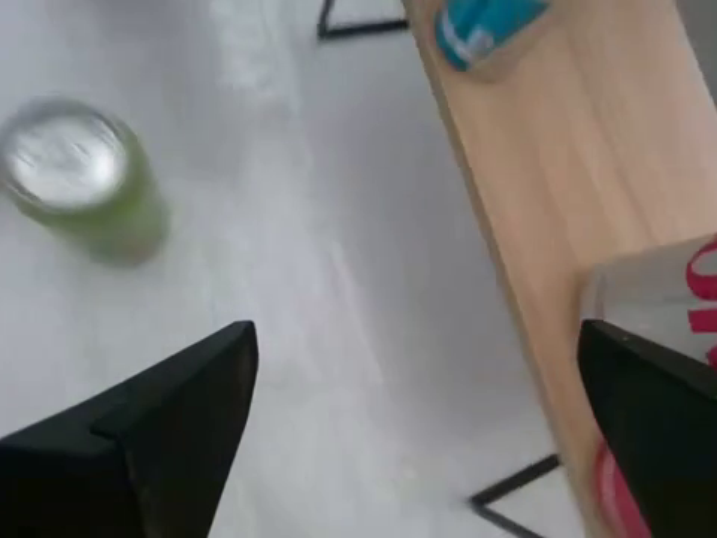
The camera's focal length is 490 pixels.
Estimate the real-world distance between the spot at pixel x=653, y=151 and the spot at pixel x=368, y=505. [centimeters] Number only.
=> 31.2
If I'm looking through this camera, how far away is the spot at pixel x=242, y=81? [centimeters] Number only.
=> 39.7
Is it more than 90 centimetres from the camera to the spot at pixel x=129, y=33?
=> No
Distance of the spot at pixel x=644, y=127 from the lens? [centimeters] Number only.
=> 29.7
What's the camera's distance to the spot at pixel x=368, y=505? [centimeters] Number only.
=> 35.8
